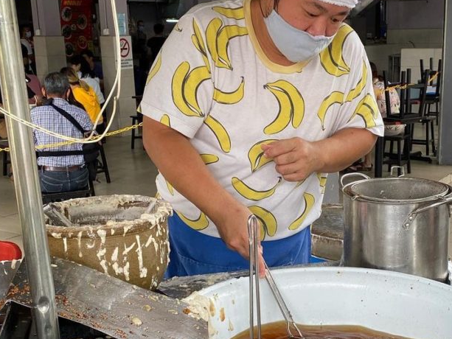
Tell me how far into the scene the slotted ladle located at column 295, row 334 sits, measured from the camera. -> I'd estimate 182.1 centimetres.
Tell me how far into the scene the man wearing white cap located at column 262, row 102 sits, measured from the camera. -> I'd estimate 205.7 centimetres.
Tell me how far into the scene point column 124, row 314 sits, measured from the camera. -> I'd estimate 164.5 centimetres.
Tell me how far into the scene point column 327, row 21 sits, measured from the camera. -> I'd estimate 193.1 centimetres.
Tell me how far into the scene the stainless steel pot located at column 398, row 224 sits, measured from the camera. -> I'd estimate 189.9 centimetres.
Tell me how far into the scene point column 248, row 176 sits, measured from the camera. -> I'd estimate 210.0 centimetres.
